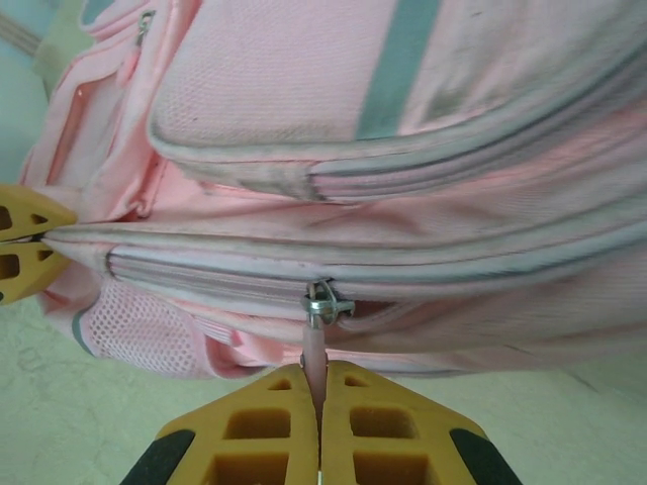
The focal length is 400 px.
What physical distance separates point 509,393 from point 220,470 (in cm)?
14.0

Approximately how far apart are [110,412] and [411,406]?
279mm

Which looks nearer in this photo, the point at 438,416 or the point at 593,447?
the point at 438,416

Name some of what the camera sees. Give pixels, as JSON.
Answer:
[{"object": "metal slider", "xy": [326, 301]}]

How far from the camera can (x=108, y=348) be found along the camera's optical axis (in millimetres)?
189

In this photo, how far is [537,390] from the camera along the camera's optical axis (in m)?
0.157

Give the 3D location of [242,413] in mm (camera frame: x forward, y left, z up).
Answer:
(71, 14, -31)

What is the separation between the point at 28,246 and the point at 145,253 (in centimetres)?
7.8

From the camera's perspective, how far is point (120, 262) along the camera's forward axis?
13.7 cm

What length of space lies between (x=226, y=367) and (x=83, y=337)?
0.271 ft

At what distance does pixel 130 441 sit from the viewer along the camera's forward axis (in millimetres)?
260

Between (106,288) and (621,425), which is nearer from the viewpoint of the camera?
(621,425)

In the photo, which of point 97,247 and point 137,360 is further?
point 137,360

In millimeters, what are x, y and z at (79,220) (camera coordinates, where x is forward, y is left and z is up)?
(173, 106, 8)

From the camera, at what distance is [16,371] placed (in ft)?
1.157

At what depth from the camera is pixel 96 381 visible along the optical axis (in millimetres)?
294

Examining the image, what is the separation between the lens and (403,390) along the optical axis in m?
0.077

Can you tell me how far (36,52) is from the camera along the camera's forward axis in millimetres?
567
